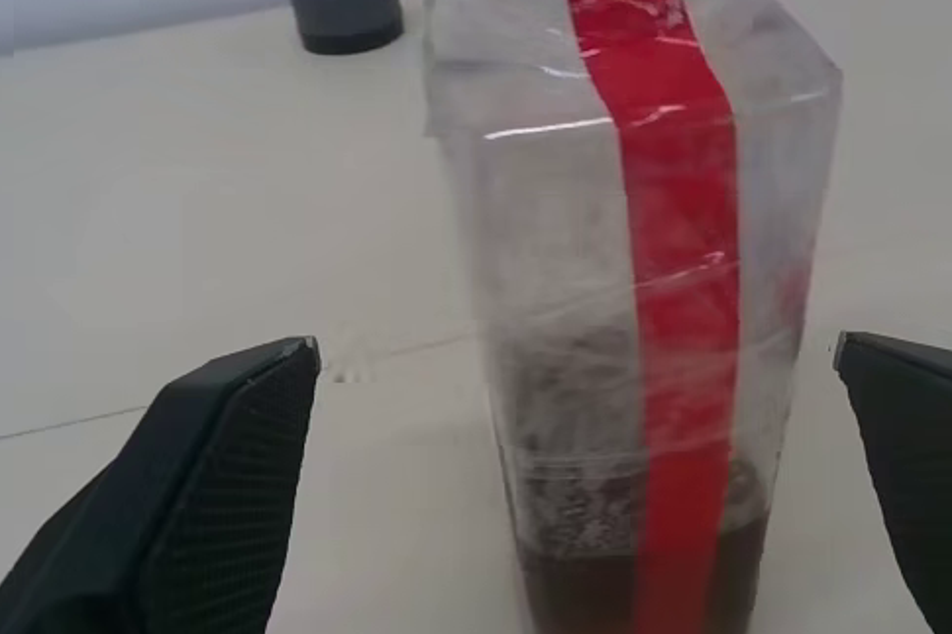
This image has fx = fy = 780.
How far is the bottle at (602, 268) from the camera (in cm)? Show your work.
True size: about 4.3 cm
Edges: (469, 270), (811, 265)
Size in the image = sqrt((811 - 469)^2 + (270 - 265)^2) = 342 px
Distance = focal length * true size / size in the image = 780 * 4.3 / 342 = 9.8 cm
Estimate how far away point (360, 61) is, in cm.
44.4
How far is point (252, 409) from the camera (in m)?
0.08
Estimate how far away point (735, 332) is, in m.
0.10
